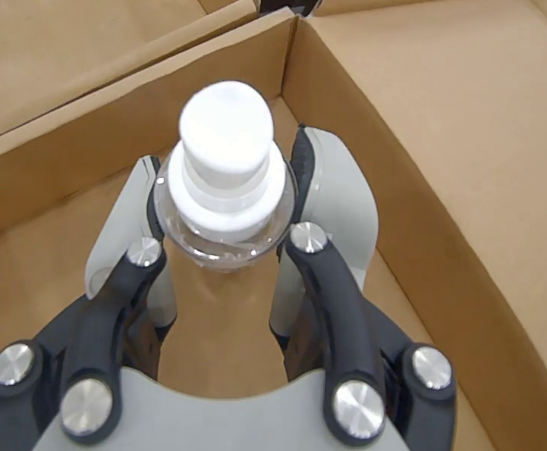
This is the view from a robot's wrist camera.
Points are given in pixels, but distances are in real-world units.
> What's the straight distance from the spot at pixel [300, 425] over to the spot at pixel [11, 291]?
19.3 centimeters
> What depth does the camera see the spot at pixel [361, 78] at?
14.6 centimeters
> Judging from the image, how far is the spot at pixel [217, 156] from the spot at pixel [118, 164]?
14.8 centimeters
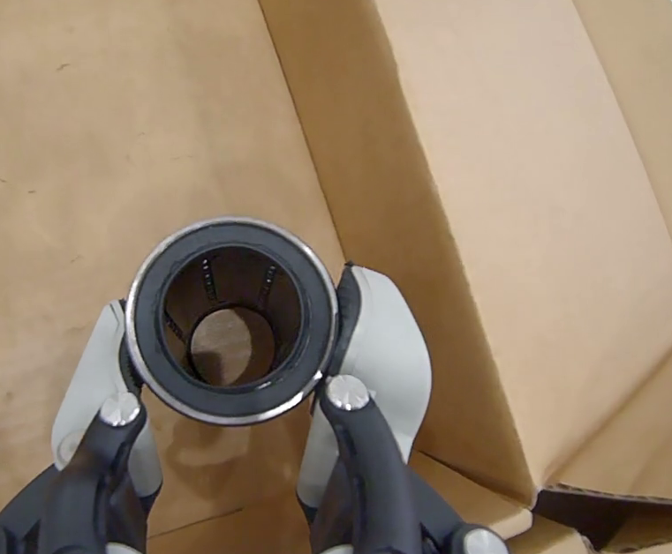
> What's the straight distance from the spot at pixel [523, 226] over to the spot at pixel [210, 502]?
15.2 centimeters
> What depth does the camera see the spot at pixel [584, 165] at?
20.4 centimeters
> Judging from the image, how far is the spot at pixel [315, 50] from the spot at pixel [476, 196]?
8.3 centimeters
